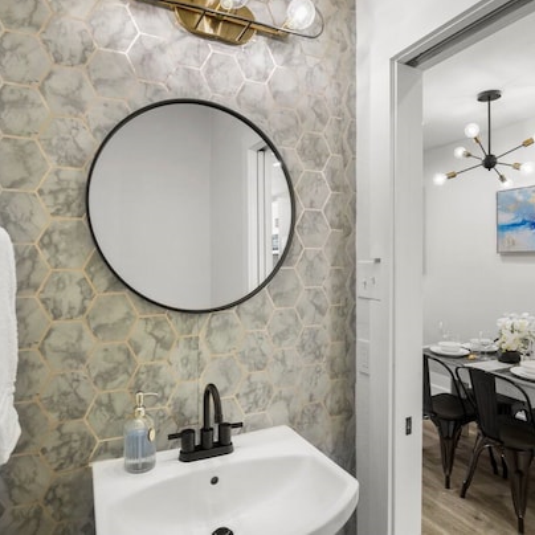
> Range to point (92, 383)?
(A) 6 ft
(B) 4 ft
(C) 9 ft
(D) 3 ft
B
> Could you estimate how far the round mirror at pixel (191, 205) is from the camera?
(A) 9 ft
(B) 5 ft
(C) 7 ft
B
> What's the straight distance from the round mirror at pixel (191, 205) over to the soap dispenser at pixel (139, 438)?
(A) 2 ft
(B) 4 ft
A
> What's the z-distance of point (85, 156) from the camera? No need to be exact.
4 ft
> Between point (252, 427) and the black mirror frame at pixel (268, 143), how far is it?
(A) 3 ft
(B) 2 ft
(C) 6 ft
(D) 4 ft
A
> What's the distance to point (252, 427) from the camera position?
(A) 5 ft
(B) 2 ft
A
